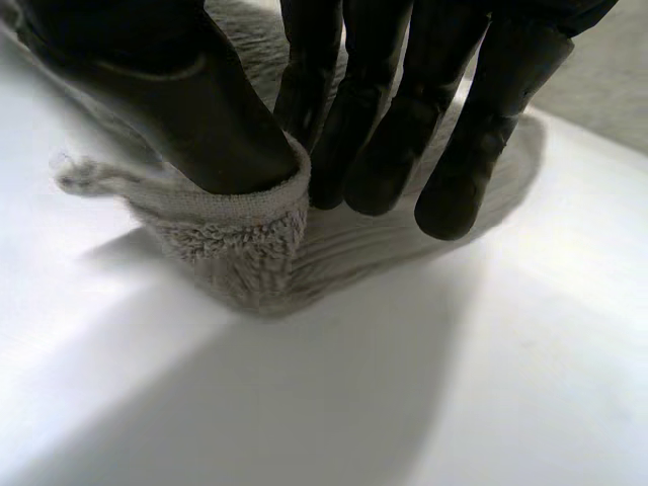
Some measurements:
From the lens, pixel <612, 134> is about 591 millimeters away.
Going straight from pixel <640, 101> to pixel <586, 77> covers 78 millimeters.
The depth at pixel <568, 66> is 590 millimeters.
Pixel <586, 77> sits 584 millimeters from the camera.
